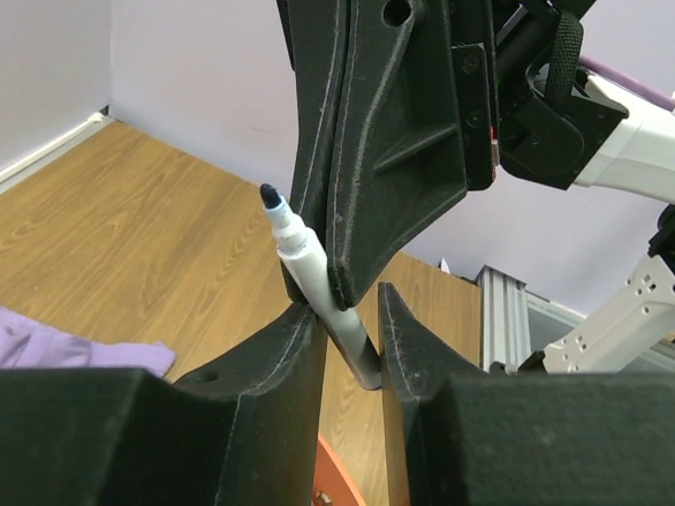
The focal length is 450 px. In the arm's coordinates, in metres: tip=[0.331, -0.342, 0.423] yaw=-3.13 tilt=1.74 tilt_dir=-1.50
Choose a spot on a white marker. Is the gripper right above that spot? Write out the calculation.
White marker: at (301, 251)
Where the gripper would land: (352, 291)
Offset right in the image ≈ -0.024 m
Offset up in the image ≈ -0.031 m, ignoring height (the point only appears above the landing spot because of the viewpoint)
Image right, in the arm's axes = (cos(yaw), sin(yaw)) = (cos(-3.13), sin(-3.13)) = (-1.000, -0.012)
Image up, in the arm's axes = (-sin(yaw), cos(yaw)) = (0.012, -1.000)
Move = offset right × image right + offset up × image up = -0.024 × (-1.000, -0.012) + (-0.031) × (0.012, -1.000) = (0.024, 0.031) m
Goal = tip + move = (0.331, -0.342) + (0.024, 0.031) = (0.355, -0.311) m
Length of the move = √(0.024² + 0.031²) = 0.039 m
Lined up (within 0.02 m)? 0.039 ≥ 0.02, so no
